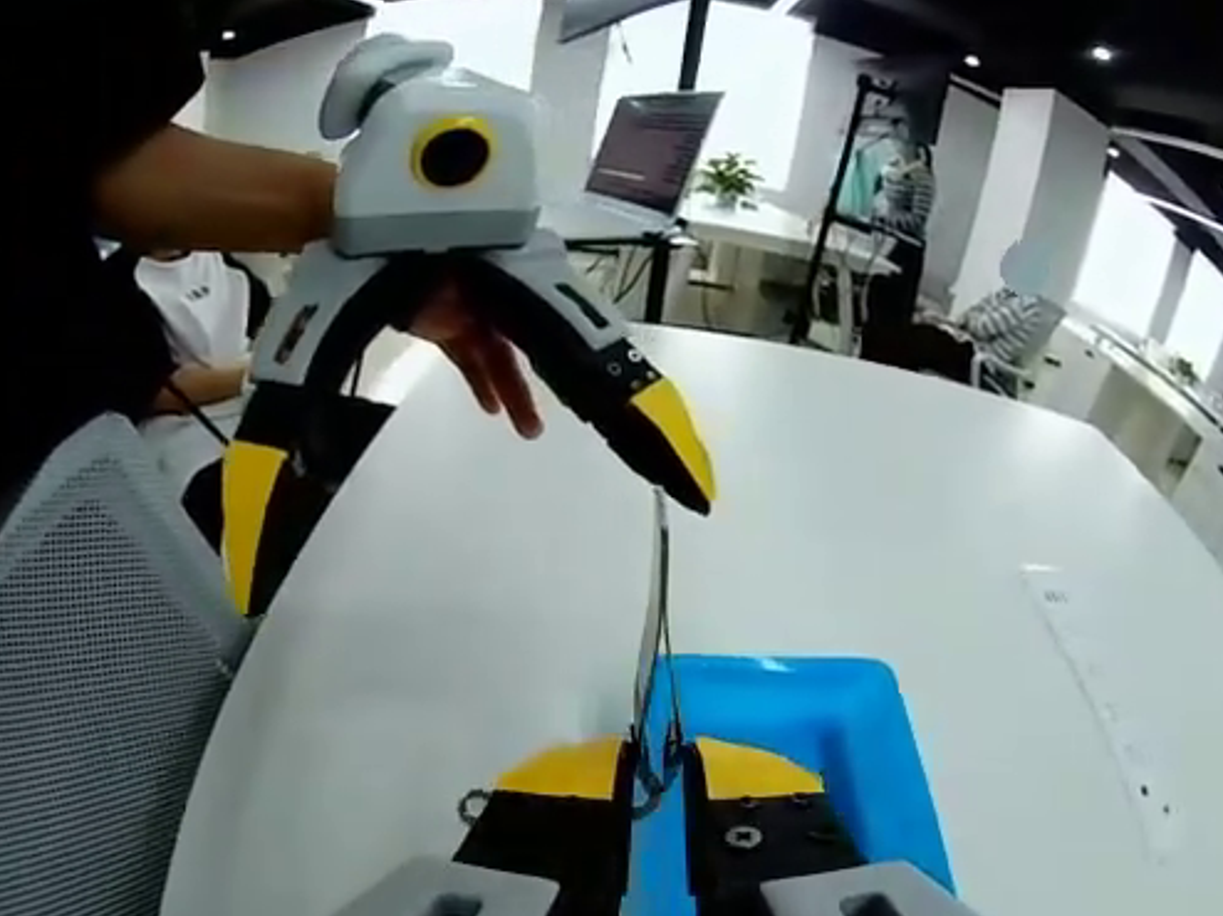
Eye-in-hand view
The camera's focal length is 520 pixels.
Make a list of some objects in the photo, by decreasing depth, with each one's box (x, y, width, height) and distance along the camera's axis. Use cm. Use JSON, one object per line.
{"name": "green potted plant", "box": [696, 153, 67, 55], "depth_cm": 260.0}
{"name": "laptop", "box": [542, 92, 181, 151], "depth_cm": 75.6}

